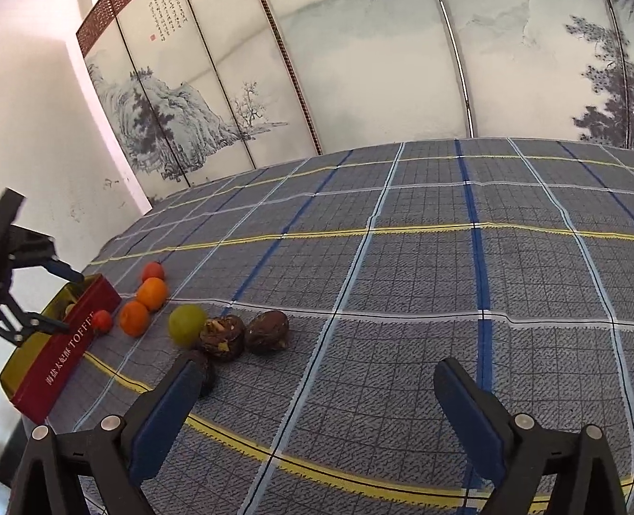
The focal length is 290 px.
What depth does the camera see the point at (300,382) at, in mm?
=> ~168 mm
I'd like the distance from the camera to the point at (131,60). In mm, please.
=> ~1074 mm
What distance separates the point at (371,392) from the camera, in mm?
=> ~148 mm
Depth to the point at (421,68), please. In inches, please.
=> ~25.4 in
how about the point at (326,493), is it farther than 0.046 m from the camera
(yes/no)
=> Yes
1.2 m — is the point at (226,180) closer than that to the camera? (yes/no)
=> Yes
